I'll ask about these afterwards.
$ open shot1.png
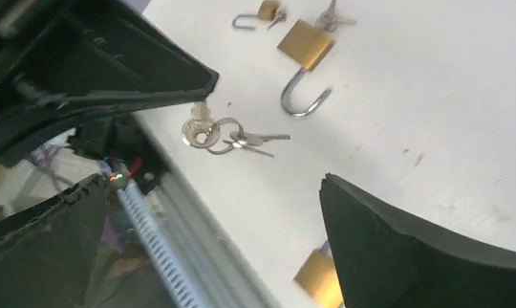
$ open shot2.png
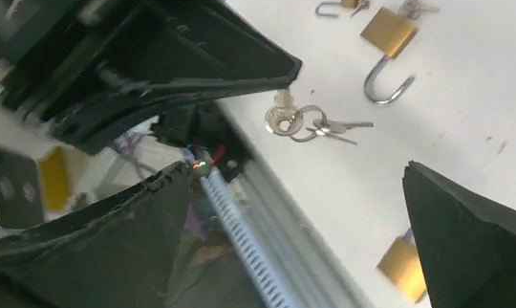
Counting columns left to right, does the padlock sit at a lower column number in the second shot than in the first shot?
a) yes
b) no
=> b
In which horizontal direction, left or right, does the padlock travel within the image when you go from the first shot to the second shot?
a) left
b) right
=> b
